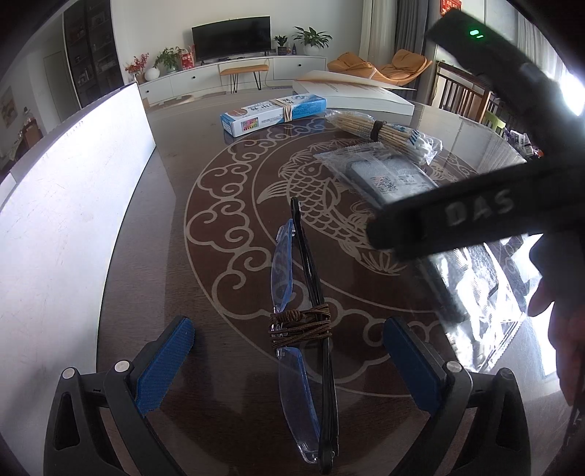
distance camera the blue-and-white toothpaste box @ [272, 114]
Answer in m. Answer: That's 0.254 m.
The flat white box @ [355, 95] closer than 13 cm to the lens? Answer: no
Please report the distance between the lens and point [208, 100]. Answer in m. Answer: The depth is 0.377 m.
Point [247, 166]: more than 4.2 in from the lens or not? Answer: yes
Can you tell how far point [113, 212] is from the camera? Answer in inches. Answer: 6.0 in, roughly.
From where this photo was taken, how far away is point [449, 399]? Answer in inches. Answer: Its depth is about 1.7 in.
